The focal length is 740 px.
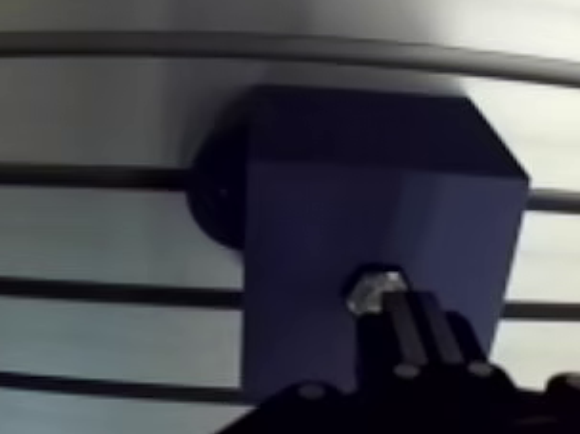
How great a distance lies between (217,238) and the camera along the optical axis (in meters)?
0.258

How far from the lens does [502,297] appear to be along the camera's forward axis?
0.202 m

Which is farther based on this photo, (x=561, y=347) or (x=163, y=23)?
(x=561, y=347)

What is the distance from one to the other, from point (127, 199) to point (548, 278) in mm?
167

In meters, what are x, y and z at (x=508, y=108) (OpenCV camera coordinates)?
(0.077, -0.039, 0.250)

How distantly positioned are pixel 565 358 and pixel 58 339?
218 mm

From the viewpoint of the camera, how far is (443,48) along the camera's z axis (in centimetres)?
24.5

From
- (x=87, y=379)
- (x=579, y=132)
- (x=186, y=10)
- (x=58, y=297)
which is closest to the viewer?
(x=186, y=10)

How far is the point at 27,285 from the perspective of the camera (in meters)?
0.287

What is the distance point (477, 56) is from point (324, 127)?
7.3cm

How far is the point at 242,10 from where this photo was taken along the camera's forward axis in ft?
0.768

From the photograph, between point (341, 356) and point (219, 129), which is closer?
point (341, 356)

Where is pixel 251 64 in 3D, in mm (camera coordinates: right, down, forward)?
(-13, -51, 243)

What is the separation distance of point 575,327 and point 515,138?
9.4 centimetres

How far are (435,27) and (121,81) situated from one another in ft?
0.354

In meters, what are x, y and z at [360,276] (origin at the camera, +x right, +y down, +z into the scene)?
(0.019, 0.016, 0.197)

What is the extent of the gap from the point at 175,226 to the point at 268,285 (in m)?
0.082

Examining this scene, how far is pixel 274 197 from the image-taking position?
0.621 ft

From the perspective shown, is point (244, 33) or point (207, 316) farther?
point (207, 316)

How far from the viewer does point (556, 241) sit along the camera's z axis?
275 millimetres

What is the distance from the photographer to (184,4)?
23.3 cm

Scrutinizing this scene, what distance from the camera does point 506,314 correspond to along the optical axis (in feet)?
0.964

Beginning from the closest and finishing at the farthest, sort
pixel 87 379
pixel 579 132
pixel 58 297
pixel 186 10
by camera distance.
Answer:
pixel 186 10 → pixel 579 132 → pixel 58 297 → pixel 87 379
